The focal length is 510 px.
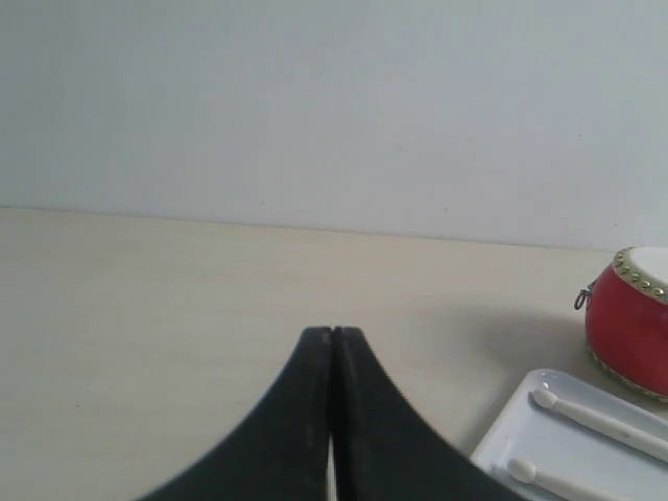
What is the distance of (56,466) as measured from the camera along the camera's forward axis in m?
0.33

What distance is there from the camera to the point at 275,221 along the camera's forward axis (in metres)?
0.69

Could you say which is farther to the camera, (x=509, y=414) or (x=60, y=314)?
(x=60, y=314)

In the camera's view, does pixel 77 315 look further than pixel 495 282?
No

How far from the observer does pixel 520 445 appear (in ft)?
1.27

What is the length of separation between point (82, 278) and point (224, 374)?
20.6 cm

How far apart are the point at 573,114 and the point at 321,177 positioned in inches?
12.69

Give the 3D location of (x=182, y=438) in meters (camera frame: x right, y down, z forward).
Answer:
(-0.103, 0.145, 0.355)

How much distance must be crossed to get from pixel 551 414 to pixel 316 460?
1.363ft

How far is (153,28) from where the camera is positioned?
1.835ft

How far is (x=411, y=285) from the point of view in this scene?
589 mm

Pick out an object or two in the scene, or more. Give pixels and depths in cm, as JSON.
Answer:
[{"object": "drum", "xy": [631, 334], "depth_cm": 44.6}, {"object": "tray", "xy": [600, 459], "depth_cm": 38.3}]

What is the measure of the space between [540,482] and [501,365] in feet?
0.41

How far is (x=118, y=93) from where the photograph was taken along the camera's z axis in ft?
1.94

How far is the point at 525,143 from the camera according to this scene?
2.157 ft

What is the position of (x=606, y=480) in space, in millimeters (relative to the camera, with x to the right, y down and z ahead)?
(194, 179, 366)

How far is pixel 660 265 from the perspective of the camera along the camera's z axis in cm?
46.3

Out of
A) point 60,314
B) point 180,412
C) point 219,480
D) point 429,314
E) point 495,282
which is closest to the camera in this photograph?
point 219,480
